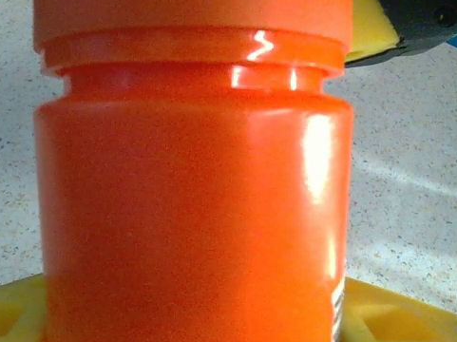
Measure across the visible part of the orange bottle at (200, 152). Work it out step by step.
Real size ≈ 4.9 cm
Endpoints: (37, 152), (350, 152)
Size in pixels = 350 - 37 = 313 px
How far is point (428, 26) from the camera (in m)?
0.099
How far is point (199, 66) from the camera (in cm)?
5.0
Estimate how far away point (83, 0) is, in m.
0.051
